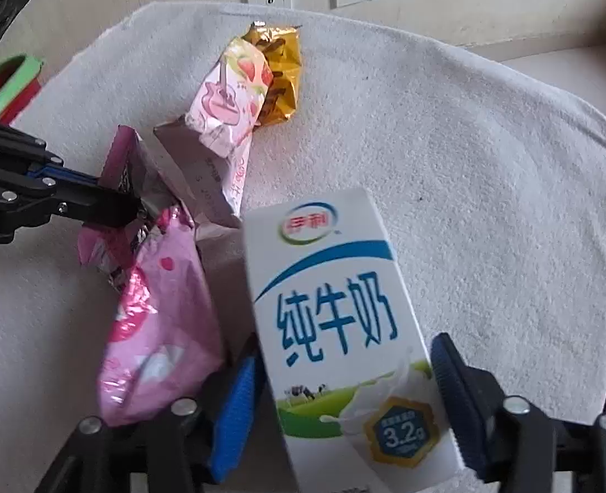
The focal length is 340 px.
what depth is the point at [214, 18] at
A: 275 millimeters
B: 148 millimeters
A
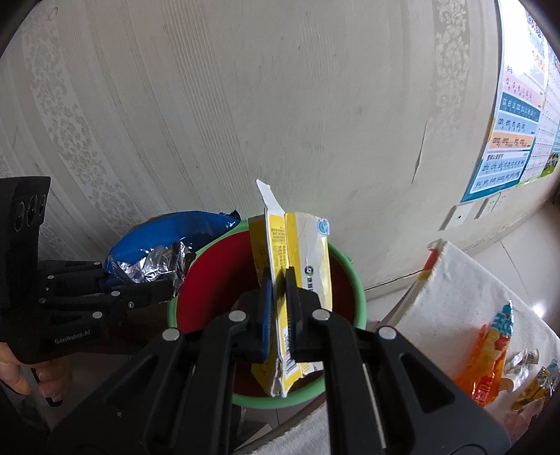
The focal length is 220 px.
what depth is the point at [414, 279] at
A: 2584 millimeters
B: 605 millimeters
C: 292 millimeters
D: 1250 millimeters
B
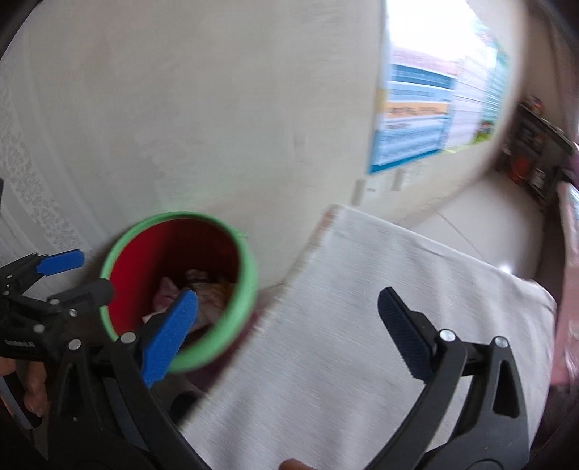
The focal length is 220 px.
what depth is the point at [147, 176] at
A: 283 millimeters
B: 147 millimeters
A
